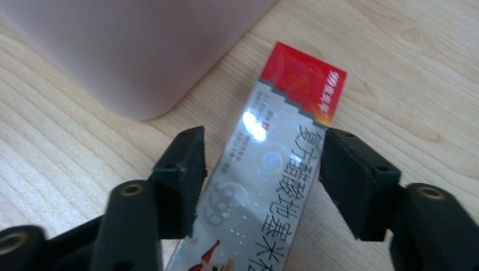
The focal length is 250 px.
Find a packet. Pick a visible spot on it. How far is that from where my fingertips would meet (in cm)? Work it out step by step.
Where the fingertips would meet: at (258, 149), depth ~ 11.2 cm
Packet: at (252, 202), depth ~ 10.4 cm
Ahead = object depth - fingertip depth = 10.4 - 11.2 = -0.8 cm
Right of the fingertips ~ -0.3 cm
Down from the fingertips ~ 2.2 cm
Total distance = sqrt(ahead**2 + right**2 + down**2) = sqrt((-0.8)**2 + (-0.3)**2 + 2.2**2) = 2.4 cm
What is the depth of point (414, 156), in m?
0.140
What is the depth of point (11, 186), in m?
0.112
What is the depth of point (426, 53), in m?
0.164
